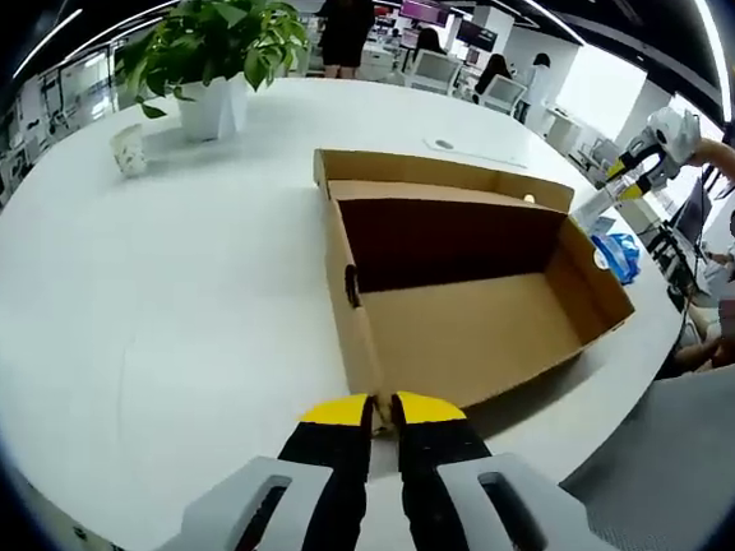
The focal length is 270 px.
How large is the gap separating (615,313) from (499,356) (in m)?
0.158

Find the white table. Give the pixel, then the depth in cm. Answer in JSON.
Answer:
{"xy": [158, 291], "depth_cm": 21.5}

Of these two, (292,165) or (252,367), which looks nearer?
(252,367)

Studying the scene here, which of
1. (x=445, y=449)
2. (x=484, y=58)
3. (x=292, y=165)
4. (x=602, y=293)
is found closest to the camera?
(x=445, y=449)

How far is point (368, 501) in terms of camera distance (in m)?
0.144

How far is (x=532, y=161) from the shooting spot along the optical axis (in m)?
0.623

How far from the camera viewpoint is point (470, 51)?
8.637ft

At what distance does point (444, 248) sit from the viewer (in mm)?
251

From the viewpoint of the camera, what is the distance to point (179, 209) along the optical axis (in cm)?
28.7

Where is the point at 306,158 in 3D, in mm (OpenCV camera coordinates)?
(-98, -184, 394)

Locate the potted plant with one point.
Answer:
(216, 49)

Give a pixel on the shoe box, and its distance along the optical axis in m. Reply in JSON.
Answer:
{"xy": [477, 336], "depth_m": 0.238}

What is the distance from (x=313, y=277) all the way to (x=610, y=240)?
52.6 centimetres

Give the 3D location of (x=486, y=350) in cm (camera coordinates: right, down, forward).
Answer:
(11.1, 7.1, 22.9)

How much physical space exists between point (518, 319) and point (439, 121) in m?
0.608

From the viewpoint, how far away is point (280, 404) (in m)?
0.181

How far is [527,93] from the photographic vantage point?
98.45 inches

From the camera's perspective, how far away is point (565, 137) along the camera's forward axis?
327.6 cm

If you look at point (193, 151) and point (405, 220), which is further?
point (193, 151)

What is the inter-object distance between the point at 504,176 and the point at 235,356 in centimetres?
43.6
